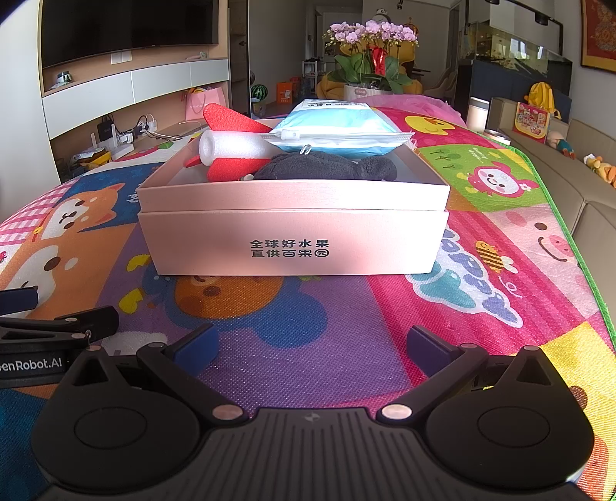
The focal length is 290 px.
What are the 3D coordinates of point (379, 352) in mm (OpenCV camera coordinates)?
(36, 49, 144)

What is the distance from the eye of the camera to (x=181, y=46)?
1409 mm

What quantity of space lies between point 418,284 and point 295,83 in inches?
180.80

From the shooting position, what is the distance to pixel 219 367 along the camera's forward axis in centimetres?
13.5

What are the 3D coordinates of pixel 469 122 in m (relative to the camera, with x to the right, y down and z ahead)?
(0.487, -0.427, 0.721)

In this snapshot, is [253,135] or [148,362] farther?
[253,135]

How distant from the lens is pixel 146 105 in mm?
1501

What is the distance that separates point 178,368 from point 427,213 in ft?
0.498

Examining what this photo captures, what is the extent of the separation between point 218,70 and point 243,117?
7.146ft

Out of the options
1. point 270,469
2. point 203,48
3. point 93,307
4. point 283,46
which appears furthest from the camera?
point 283,46

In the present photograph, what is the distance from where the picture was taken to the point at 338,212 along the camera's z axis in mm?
160

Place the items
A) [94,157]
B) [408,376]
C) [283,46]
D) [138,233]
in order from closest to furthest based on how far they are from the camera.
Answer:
[408,376]
[138,233]
[94,157]
[283,46]

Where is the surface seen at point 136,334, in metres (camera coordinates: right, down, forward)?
(-0.106, 0.045, 0.145)

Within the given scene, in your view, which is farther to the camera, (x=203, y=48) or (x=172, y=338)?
(x=203, y=48)

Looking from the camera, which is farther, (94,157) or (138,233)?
(94,157)

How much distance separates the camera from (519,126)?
135.3 centimetres

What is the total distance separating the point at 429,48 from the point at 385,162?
212.23 inches

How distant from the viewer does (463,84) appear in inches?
67.72

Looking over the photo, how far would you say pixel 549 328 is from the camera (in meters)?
0.161

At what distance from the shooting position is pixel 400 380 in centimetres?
13.0

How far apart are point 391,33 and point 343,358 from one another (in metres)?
1.237

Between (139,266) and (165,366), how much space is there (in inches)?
6.14

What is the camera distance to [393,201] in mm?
158
